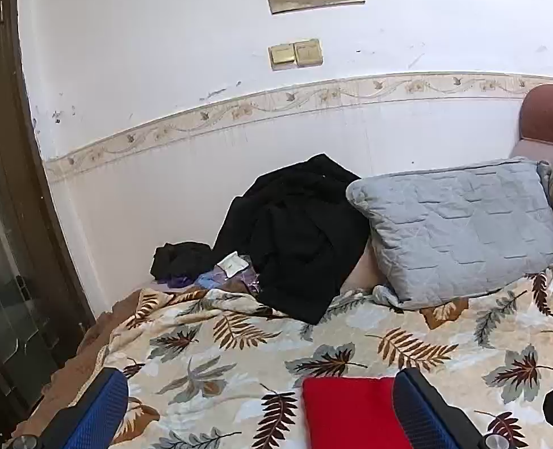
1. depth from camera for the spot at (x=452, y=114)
approx. 1.07 m
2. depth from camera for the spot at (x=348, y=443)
approx. 0.38 m
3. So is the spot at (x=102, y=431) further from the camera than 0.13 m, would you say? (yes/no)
no
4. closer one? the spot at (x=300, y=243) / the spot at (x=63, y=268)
the spot at (x=300, y=243)
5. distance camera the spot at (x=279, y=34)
approx. 1.06 m
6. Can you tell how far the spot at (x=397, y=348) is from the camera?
approx. 0.64 m
